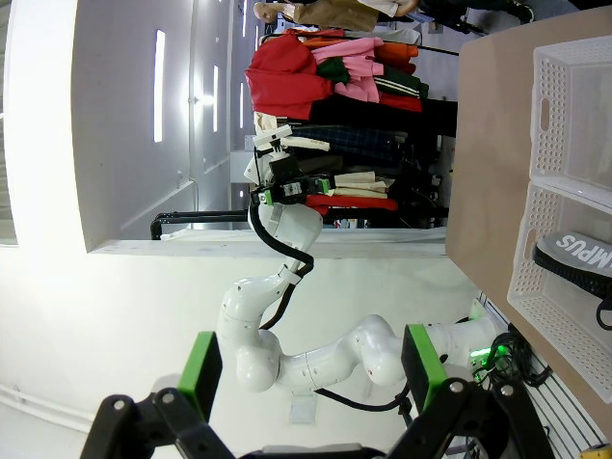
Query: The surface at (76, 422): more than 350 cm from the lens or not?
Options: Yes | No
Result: No
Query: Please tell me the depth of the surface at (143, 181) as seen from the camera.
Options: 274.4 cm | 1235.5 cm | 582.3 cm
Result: 274.4 cm
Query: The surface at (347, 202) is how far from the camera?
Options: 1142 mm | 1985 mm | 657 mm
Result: 1985 mm
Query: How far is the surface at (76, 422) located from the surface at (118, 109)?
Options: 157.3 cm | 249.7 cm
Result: 249.7 cm
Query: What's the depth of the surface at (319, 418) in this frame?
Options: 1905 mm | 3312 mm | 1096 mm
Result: 1905 mm
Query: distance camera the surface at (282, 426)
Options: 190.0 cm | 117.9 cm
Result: 190.0 cm
